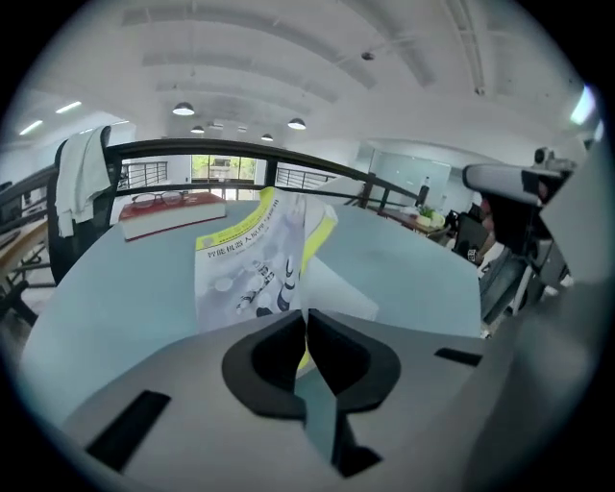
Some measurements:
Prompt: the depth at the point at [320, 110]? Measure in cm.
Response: approximately 413.2 centimeters

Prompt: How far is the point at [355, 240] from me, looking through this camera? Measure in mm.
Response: approximately 417 millimeters

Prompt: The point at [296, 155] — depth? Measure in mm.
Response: approximately 800 millimeters

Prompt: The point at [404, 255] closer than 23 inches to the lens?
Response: yes

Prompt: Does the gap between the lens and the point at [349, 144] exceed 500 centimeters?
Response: no

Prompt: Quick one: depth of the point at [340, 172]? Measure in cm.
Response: approximately 103.7 centimeters

